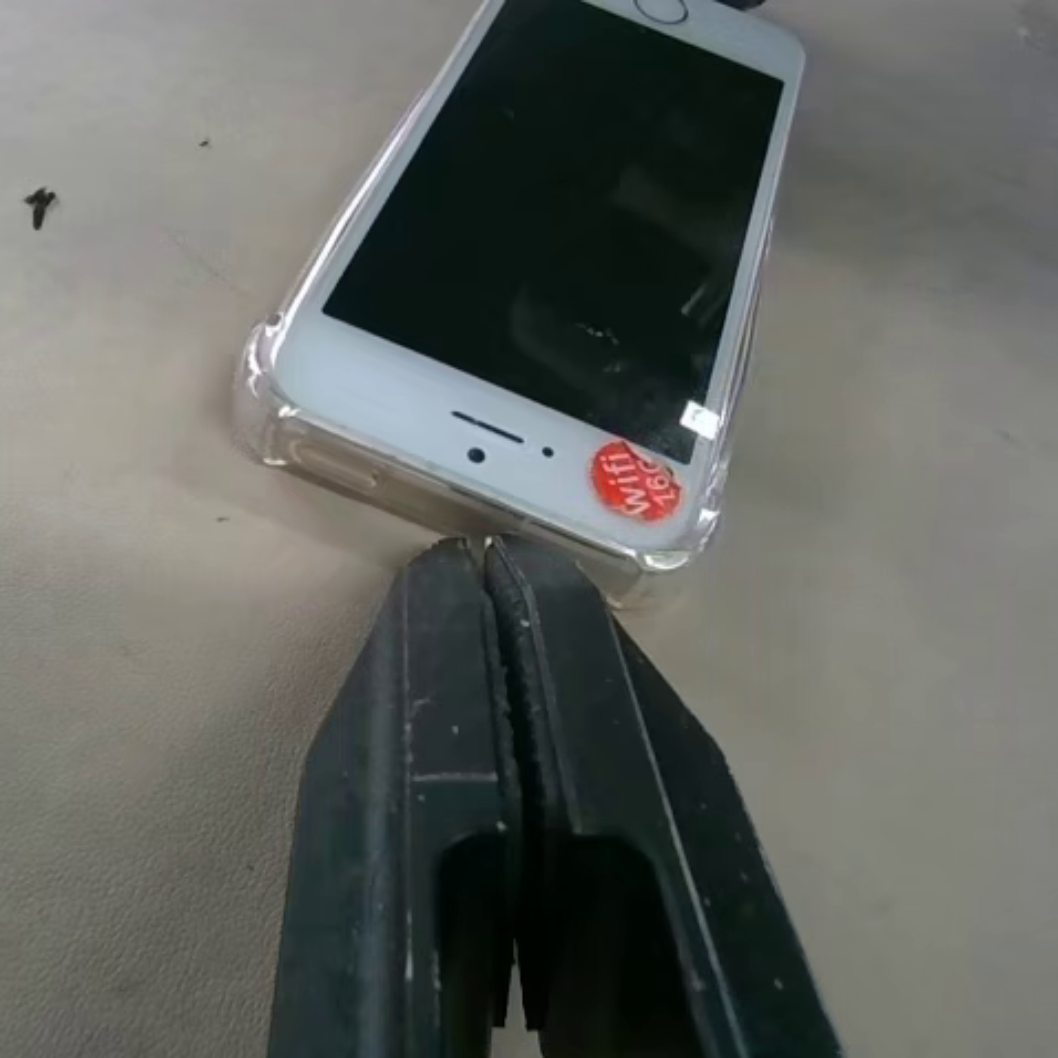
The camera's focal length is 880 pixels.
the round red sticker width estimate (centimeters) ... 1.1
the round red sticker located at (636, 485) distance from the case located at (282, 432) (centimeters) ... 4.3
